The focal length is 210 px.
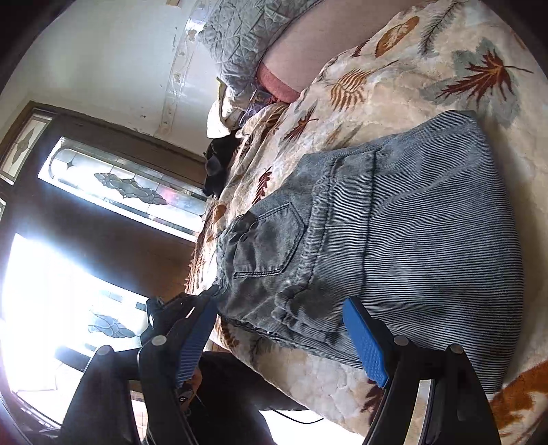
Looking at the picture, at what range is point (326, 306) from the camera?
156 mm

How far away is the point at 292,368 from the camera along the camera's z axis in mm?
192

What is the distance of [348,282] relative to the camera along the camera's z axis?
15.3cm

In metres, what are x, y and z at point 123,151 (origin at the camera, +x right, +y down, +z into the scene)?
(-1.026, -0.600, 1.025)

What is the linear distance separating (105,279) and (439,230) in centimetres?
135.7

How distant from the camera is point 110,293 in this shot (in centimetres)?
91.0

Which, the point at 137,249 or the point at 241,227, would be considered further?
the point at 137,249

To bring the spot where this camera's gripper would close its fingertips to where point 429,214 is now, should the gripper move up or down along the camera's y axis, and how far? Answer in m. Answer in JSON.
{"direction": "up", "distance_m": 0.054}

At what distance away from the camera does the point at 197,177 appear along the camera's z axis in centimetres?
129.6

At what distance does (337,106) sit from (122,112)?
4.909ft

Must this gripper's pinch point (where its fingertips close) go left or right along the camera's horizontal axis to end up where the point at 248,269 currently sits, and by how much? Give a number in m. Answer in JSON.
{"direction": "left", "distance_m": 0.042}

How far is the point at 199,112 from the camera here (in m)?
1.031

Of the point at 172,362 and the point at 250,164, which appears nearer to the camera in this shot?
the point at 172,362

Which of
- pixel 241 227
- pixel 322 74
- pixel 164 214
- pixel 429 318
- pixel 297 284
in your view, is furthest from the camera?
pixel 164 214

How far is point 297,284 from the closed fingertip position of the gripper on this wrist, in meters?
0.068

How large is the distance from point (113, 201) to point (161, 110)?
0.646 metres

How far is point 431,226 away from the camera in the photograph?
105 mm

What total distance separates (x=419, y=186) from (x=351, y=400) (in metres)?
0.170

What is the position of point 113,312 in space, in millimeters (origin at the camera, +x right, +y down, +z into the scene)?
(-964, 415, 901)

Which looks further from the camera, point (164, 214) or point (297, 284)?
point (164, 214)

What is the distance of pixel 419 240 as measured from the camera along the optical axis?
11.1 centimetres

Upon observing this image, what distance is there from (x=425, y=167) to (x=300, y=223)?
15.6 centimetres

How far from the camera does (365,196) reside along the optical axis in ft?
0.524

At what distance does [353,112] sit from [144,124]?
1.487 meters

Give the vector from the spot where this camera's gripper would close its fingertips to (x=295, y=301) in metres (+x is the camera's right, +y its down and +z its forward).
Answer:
(0.013, 0.013, 0.039)

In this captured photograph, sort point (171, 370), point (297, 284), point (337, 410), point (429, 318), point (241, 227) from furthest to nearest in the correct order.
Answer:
point (241, 227)
point (297, 284)
point (337, 410)
point (429, 318)
point (171, 370)

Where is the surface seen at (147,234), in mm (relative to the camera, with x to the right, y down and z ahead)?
(-757, -39, 1060)
